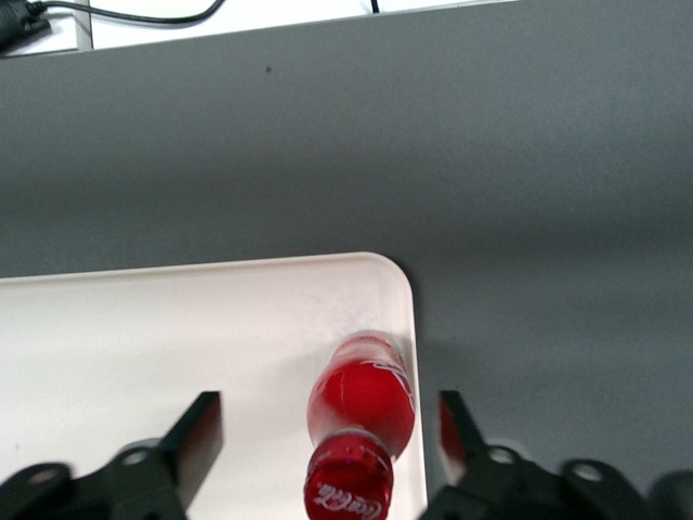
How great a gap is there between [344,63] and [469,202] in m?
0.14

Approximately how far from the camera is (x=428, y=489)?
0.965ft

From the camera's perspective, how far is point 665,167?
0.982 ft

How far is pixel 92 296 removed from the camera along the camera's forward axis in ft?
1.01

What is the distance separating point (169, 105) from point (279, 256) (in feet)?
0.47

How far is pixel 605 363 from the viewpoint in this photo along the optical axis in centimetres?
29.4

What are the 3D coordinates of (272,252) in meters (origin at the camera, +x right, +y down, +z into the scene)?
(-0.058, -0.006, 0.305)

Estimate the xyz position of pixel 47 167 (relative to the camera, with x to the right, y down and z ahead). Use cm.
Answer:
(-23.0, -7.1, 31.3)

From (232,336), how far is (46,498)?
21.3cm

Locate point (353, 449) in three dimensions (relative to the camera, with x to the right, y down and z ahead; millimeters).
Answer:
(1, 60, 133)

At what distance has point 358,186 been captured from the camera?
1.001 ft

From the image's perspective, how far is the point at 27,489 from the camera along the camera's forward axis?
9.2cm

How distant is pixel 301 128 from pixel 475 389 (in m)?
0.23

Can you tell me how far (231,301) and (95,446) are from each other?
14.5cm

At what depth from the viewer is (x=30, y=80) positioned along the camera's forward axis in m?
0.32

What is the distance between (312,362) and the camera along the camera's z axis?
0.30 meters

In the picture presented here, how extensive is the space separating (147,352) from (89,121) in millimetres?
180

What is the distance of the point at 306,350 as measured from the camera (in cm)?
30.0
